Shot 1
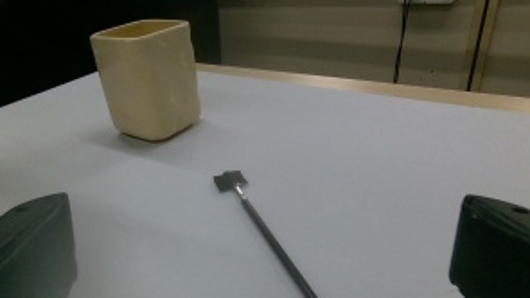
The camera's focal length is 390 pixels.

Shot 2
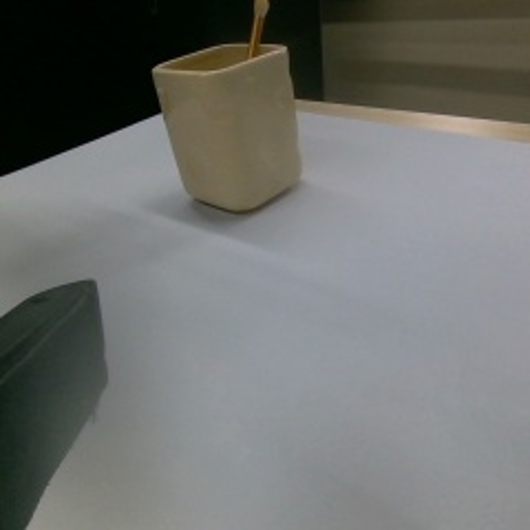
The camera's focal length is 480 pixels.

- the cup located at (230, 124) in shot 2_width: 3.9 inches
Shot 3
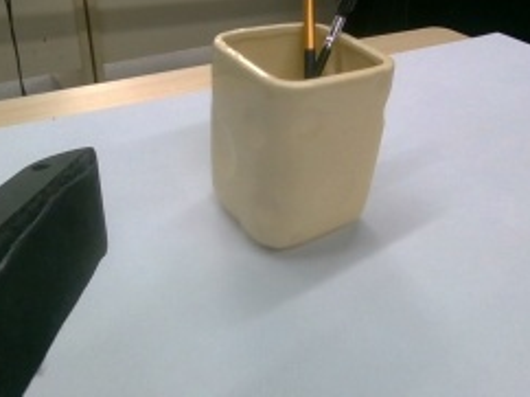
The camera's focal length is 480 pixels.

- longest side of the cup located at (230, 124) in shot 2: 5.5 inches
